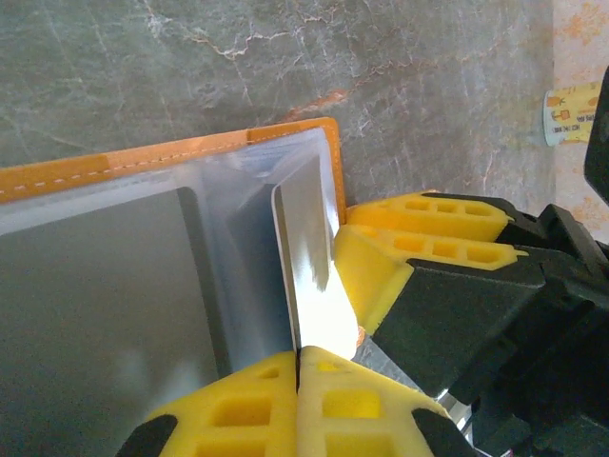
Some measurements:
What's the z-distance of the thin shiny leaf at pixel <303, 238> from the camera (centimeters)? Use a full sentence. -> By my estimate, the thin shiny leaf at pixel <303, 238> is 12.8 centimeters from the camera.
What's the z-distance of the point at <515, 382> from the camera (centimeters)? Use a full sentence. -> By my estimate, the point at <515, 382> is 12.8 centimeters from the camera.
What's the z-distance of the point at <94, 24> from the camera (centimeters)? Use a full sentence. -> By my estimate, the point at <94, 24> is 9.3 centimeters from the camera.
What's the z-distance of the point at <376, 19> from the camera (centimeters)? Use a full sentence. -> By my estimate, the point at <376, 19> is 18.9 centimeters from the camera.
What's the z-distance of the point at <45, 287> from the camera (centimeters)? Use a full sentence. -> By my estimate, the point at <45, 287> is 8.6 centimeters from the camera.
